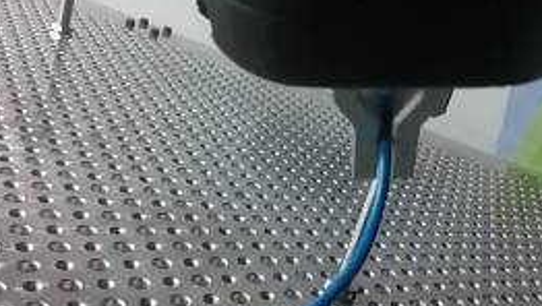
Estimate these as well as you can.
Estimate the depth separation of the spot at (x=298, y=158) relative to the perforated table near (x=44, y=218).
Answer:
around 16cm
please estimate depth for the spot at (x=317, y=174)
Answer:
around 46cm
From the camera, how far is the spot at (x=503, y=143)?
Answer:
around 95cm
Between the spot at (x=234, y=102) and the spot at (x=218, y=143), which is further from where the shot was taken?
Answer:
the spot at (x=234, y=102)
